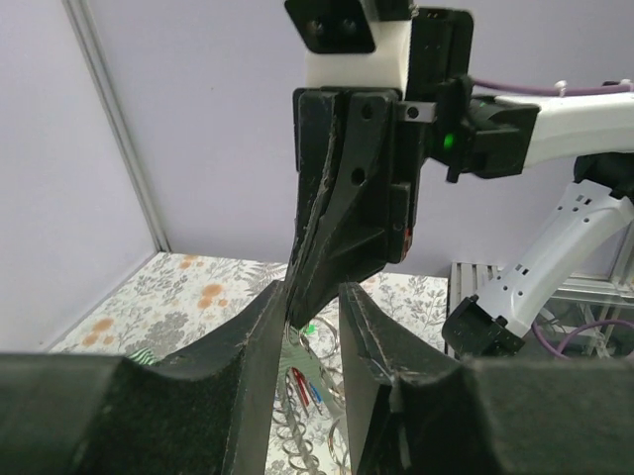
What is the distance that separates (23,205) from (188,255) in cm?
35.6

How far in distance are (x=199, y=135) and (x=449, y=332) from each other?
0.645 meters

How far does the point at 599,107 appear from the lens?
0.338 meters

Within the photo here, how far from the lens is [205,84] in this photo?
76.6 centimetres

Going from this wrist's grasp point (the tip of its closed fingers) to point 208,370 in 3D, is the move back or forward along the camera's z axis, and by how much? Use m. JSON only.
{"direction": "back", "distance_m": 0.086}

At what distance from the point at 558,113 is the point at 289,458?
48.9cm

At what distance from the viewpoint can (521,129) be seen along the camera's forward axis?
295 mm

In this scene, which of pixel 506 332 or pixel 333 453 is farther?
pixel 333 453

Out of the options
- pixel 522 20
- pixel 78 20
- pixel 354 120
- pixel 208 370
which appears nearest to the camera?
pixel 208 370

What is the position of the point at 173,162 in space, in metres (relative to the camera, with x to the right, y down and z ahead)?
(-0.337, -0.185, 0.888)

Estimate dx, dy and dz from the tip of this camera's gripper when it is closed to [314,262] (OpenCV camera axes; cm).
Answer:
(0.1, -0.9, 3.8)

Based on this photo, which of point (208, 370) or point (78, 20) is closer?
point (208, 370)

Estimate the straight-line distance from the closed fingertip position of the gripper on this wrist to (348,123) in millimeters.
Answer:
93

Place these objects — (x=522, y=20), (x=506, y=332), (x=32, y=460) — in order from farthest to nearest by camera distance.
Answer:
1. (x=522, y=20)
2. (x=506, y=332)
3. (x=32, y=460)

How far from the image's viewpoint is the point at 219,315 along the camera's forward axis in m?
0.753

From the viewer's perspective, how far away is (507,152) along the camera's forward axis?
293 millimetres

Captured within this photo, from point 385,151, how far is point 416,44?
0.093 meters

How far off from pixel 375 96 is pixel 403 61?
3.7 centimetres

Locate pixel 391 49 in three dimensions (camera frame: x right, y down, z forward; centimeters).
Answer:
(3.7, -9.9, 19.6)

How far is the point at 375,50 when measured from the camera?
198mm

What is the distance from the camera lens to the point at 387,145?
201 mm

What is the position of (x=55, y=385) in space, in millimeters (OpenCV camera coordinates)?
(-22, 12, 32)

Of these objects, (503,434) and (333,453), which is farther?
(333,453)

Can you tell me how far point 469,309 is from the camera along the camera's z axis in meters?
0.484

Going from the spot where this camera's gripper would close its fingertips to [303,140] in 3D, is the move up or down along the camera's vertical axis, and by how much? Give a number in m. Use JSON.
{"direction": "up", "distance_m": 0.073}

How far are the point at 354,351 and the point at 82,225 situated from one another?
2.850 feet

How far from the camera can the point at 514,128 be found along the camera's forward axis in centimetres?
28.9
